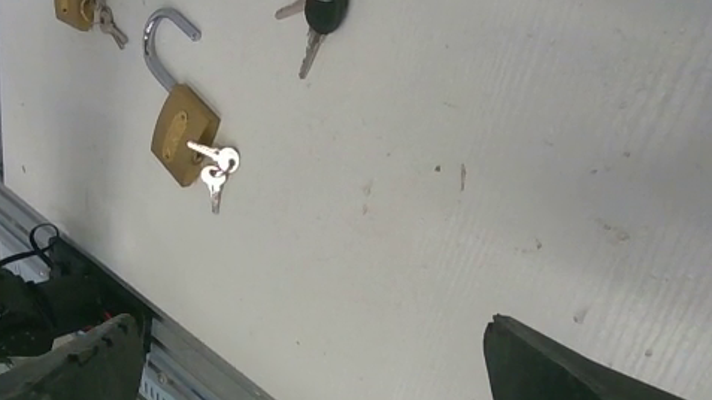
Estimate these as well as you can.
If the gripper moved right, as seen from its wrist camera, would that carry it toward the brass padlock at x=187, y=120?
a) yes
b) no
b)
With pixel columns counted from the left edge, is the key at x=214, y=178's column minus the centre column positive or negative?
a) negative
b) positive
a)
If the goal is to get the brass padlock at x=187, y=120 farther from the photo's vertical midline, should I tap its right or left side?
a) left
b) right
b)
